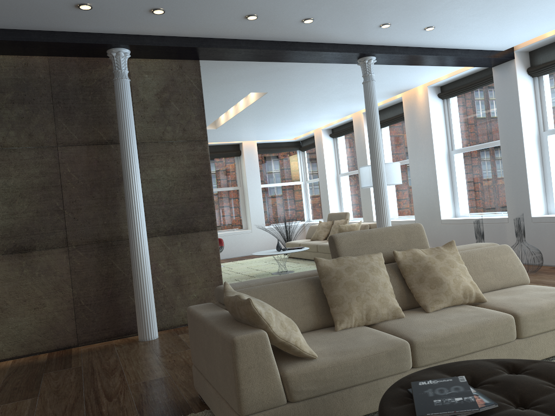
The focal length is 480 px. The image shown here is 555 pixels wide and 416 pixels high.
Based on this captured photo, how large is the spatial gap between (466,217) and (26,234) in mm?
6646

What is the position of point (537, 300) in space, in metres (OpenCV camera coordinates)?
(1.70, 0.61, 3.15)

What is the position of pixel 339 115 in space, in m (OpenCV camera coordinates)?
(1.30, -1.97, 10.18)

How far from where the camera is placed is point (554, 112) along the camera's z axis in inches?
261

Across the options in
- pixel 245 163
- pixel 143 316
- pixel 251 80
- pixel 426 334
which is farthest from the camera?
pixel 245 163

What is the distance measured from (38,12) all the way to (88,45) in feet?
1.95

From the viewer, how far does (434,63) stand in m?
6.48

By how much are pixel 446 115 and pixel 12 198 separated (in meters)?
6.89

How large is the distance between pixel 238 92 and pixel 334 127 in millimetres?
4787

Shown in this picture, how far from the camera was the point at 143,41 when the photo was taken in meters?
4.72

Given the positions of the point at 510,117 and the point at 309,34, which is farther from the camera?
the point at 510,117

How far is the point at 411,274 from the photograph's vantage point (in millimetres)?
3271

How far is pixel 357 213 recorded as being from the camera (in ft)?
37.4

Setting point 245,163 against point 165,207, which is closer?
point 165,207

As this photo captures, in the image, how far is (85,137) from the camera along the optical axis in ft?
16.0

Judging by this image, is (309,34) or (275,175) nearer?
(309,34)

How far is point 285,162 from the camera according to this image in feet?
44.6

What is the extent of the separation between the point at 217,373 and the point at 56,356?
269 centimetres

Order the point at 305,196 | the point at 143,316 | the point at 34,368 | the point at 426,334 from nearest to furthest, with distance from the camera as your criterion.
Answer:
1. the point at 426,334
2. the point at 34,368
3. the point at 143,316
4. the point at 305,196

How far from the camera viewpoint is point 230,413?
2.36m

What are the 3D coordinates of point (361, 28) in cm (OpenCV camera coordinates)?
(91, -193, 517)

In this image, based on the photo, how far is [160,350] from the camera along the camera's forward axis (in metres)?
4.34

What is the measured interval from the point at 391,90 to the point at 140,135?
16.1 ft
